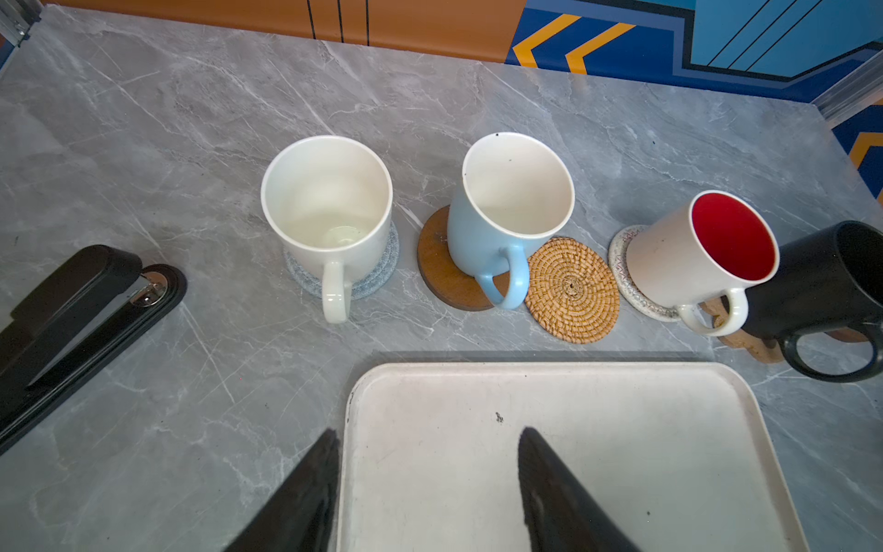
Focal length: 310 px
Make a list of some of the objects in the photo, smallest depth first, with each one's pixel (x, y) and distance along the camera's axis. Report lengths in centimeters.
1. white mug: [328, 199], 25.8 cm
2. light blue mug: [514, 193], 27.0 cm
3. white tray: [681, 457], 27.7 cm
4. brown wooden coaster: [459, 290], 29.5 cm
5. round patterned coaster: [386, 267], 29.9 cm
6. white mug: [716, 244], 30.8 cm
7. round patterned coaster: [572, 294], 31.8 cm
8. brown wooden coaster: [765, 351], 32.6 cm
9. round patterned coaster: [617, 247], 34.7 cm

